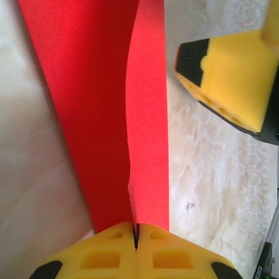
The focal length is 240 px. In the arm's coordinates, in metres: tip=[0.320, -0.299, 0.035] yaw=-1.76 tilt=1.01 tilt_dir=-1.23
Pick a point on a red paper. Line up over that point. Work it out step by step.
Red paper: pixel (96, 110)
Spot straight below the gripper: (111, 229)
Gap right in the picture ≈ -0.013 m
Gap up in the picture ≈ 0.048 m
Picture right, in the arm's axes = (cos(yaw), sin(yaw)) = (cos(-1.76), sin(-1.76)) = (-0.188, -0.982)
Picture up, in the arm's axes = (-sin(yaw), cos(yaw)) = (0.982, -0.188)
Move = gap right × picture right + gap up × picture up = -0.013 × (-0.188, -0.982) + 0.048 × (0.982, -0.188) = (0.050, 0.004) m
Target = tip + move = (0.320, -0.299) + (0.050, 0.004) = (0.370, -0.295) m
Length of the move = √(0.050² + 0.004²) = 0.050 m
Lined up before moving (within 0.02 m)? 0.050 ≥ 0.02, so no
